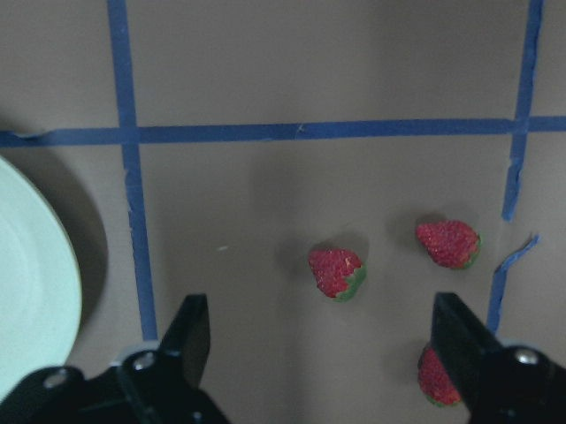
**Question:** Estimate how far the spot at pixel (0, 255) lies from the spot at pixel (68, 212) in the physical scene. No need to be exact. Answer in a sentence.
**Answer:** A string stretched from the spot at pixel (68, 212) to the spot at pixel (0, 255) would measure 2 inches.

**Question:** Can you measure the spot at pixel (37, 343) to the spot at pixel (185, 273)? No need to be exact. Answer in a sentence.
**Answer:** The 3D distance between the spot at pixel (37, 343) and the spot at pixel (185, 273) comes to 4 inches.

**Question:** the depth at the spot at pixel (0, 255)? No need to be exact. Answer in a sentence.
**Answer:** In this image, the depth of the spot at pixel (0, 255) is roughly 10 inches.

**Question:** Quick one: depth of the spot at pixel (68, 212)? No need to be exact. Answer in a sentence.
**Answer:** Measured from the camera, the spot at pixel (68, 212) is 10 inches away.

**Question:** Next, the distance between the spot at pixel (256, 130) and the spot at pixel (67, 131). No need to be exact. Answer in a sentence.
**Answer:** The spot at pixel (67, 131) lies at a distance from the spot at pixel (256, 130) of about 4 inches.

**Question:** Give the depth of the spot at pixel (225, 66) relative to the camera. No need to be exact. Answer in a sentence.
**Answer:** Measured from the camera, the spot at pixel (225, 66) is 9 inches away.

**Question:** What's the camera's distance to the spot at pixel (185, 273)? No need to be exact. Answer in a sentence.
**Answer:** In camera coordinates, the spot at pixel (185, 273) has a depth of 10 inches.

